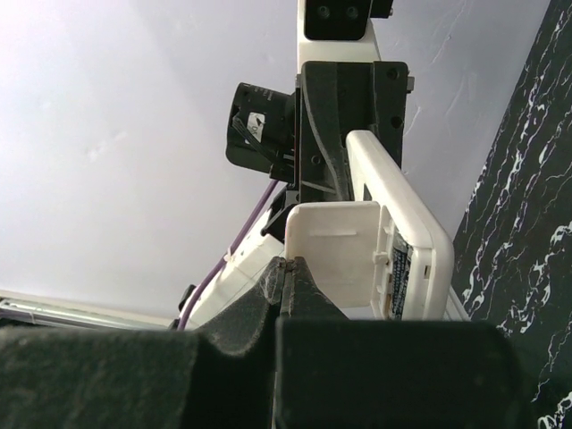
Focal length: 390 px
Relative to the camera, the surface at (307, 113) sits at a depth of 24.0 cm.
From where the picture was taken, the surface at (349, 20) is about 24.7 cm away.
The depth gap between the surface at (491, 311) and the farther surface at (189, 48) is 9.8 cm.
